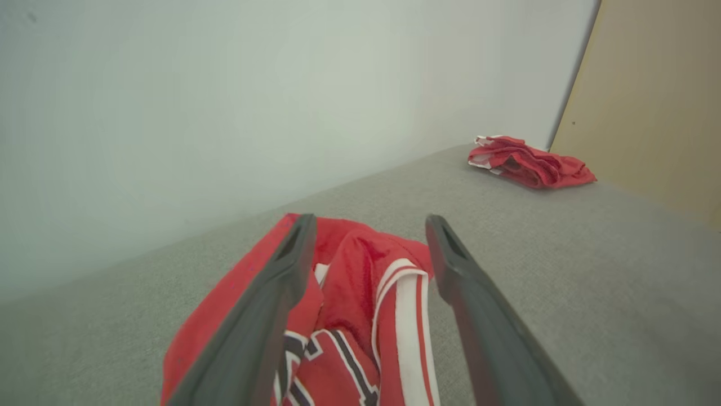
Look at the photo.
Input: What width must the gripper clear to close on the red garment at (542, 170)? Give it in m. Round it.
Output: roughly 0.05 metres
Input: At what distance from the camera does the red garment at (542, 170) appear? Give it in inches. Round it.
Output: roughly 15 inches
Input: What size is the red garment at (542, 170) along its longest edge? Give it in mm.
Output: roughly 171 millimetres
